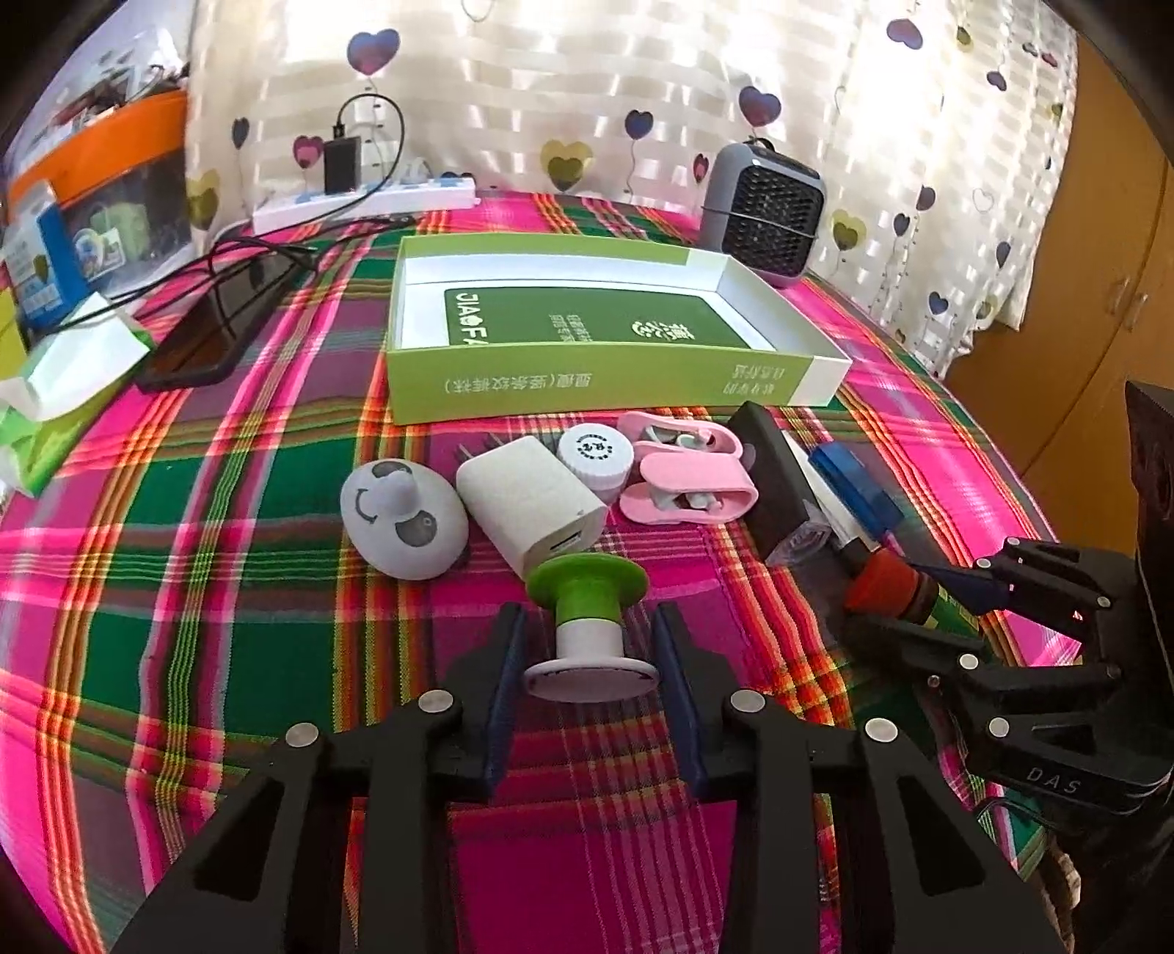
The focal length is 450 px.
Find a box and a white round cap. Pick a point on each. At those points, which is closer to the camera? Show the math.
Box: at (499, 323), depth ~ 23.1 cm
White round cap: at (593, 452), depth ~ 15.4 cm
Compare the depths: 15.4 < 23.1
Closer to the camera: white round cap
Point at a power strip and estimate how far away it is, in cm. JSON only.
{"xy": [458, 190], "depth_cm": 38.2}
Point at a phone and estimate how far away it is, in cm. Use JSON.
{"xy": [226, 319], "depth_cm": 19.5}
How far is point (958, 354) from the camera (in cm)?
73.2
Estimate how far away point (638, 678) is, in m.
0.100
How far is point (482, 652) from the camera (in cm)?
9.6
